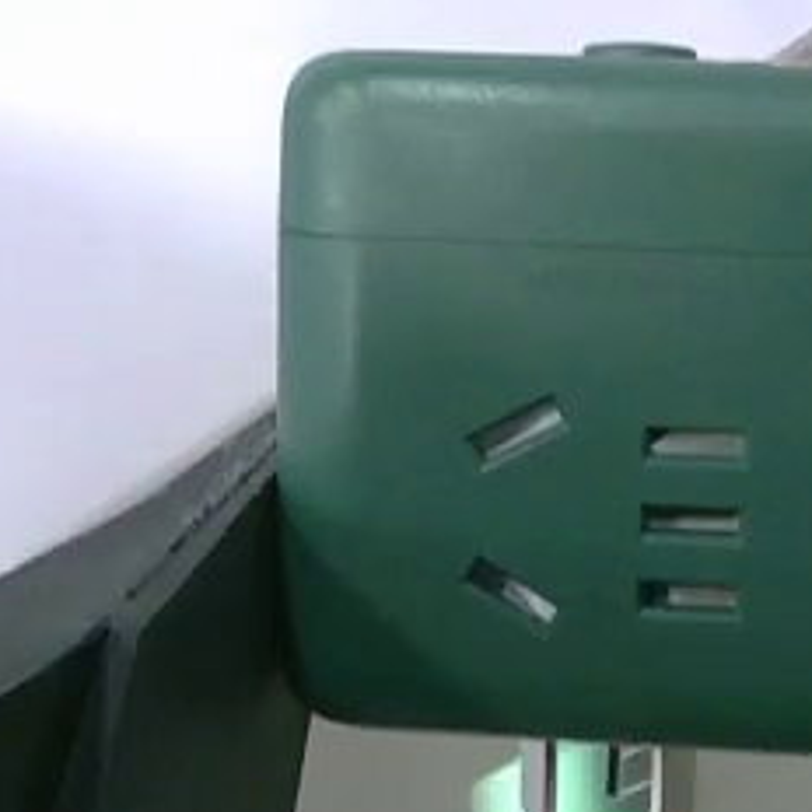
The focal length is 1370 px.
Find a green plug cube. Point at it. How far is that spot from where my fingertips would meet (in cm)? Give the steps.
Where the fingertips would meet: pixel (611, 427), depth ≈ 14.9 cm
Green plug cube: pixel (621, 302), depth ≈ 10.7 cm
Forward = object depth - fingertip depth = 10.7 - 14.9 = -4.2 cm
Right of the fingertips ≈ 0.1 cm
Down from the fingertips ≈ -1.5 cm
Distance = √(forward² + right² + down²) = √((-4.2)² + 0.1² + (-1.5)²) = 4.5 cm
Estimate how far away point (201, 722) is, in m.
0.101
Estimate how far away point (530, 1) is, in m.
0.661
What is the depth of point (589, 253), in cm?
10.6
